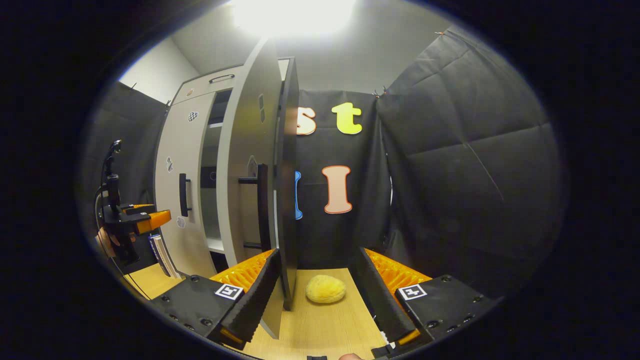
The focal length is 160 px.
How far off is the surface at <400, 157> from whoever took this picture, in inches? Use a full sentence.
The surface at <400, 157> sits 30.9 in from the camera.
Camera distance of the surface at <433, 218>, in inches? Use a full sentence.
The depth of the surface at <433, 218> is 21.0 in.
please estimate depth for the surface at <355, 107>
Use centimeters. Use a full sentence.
In camera coordinates, the surface at <355, 107> has a depth of 98.2 cm.
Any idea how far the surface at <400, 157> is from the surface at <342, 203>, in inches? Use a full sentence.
The distance of the surface at <400, 157> from the surface at <342, 203> is about 17.4 in.
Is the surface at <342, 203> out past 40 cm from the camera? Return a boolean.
True
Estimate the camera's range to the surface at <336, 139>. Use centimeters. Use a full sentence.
The estimated depth of the surface at <336, 139> from the camera is 94.1 cm.
